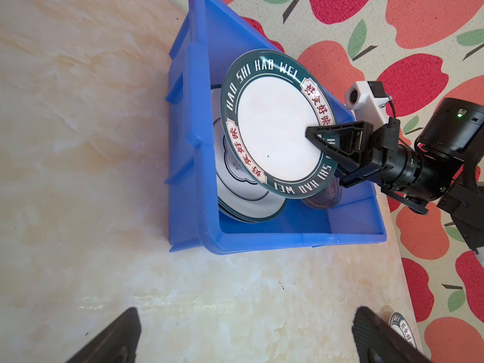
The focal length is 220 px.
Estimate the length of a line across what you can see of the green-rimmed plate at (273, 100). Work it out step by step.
Physical size ≈ 17.7 cm
Opposite edges: (238, 57), (320, 190)
Size in the image = √((320 − 238)² + (190 − 57)²) = 156 px
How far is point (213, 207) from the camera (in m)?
0.15
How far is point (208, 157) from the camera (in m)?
0.17
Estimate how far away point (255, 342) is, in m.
0.26
